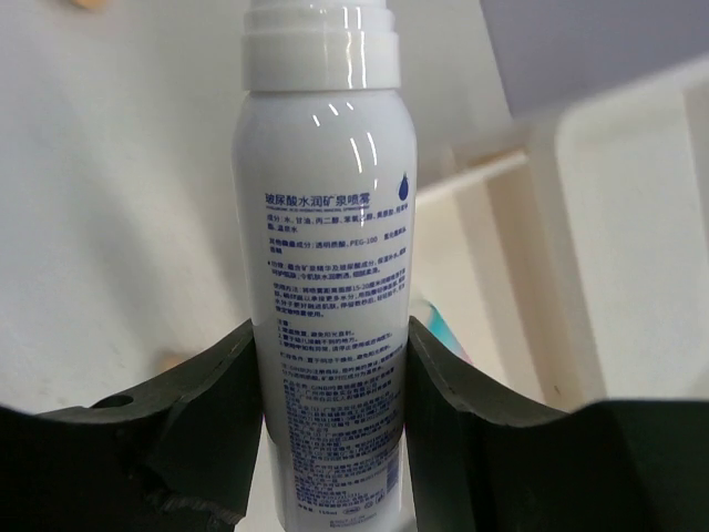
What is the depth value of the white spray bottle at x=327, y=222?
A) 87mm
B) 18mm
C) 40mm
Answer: A)
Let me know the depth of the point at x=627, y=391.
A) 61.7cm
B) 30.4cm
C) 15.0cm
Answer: B)
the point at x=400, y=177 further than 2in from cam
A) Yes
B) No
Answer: A)
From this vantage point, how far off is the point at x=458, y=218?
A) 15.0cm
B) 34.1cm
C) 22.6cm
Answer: B)
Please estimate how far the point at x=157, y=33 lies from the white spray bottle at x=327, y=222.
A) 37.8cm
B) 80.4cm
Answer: A)
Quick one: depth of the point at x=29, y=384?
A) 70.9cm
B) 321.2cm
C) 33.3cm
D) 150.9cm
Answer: C)
